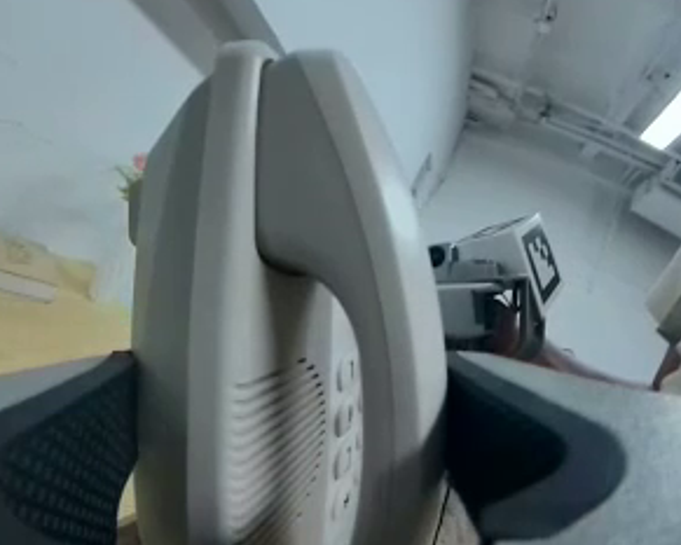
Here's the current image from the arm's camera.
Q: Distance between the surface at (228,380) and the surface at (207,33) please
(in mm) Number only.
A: 936
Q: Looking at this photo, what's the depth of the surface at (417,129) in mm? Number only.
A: 2070
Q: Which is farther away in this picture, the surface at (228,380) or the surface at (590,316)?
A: surface at (590,316)
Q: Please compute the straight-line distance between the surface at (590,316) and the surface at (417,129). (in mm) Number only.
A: 2438
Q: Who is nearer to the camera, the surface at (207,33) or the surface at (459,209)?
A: surface at (207,33)
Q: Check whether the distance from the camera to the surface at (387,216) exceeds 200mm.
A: no
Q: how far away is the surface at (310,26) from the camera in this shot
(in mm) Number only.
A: 777
